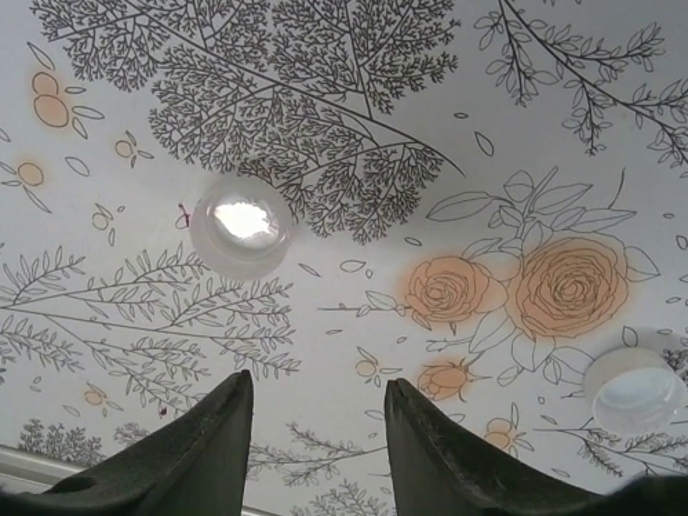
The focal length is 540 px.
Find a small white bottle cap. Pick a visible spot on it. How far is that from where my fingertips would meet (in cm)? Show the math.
Where the fingertips would meet: at (317, 387), depth ≈ 14.9 cm
Small white bottle cap: at (634, 392), depth ≈ 19.2 cm
Forward = object depth - fingertip depth = 19.2 - 14.9 = 4.3 cm
Right of the fingertips ≈ 11.3 cm
Down from the fingertips ≈ 0.7 cm
Total distance = √(forward² + right² + down²) = √(4.3² + 11.3² + 0.7²) = 12.1 cm
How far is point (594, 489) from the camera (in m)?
0.231
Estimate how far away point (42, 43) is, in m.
0.160
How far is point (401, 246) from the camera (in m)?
0.183
